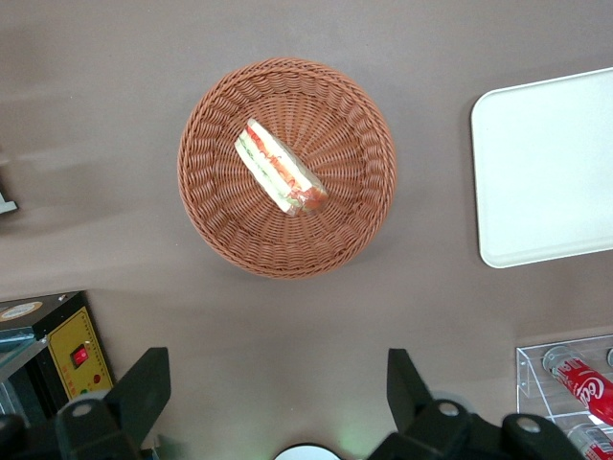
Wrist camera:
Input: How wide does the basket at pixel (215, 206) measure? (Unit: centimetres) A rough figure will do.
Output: About 29 cm
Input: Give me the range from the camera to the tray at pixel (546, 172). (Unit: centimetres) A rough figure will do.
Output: About 55 cm
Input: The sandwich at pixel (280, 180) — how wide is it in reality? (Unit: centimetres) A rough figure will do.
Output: About 6 cm
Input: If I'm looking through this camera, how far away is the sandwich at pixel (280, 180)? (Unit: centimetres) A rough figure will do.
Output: About 44 cm
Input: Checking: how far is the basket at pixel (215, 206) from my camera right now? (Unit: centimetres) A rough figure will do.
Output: About 54 cm
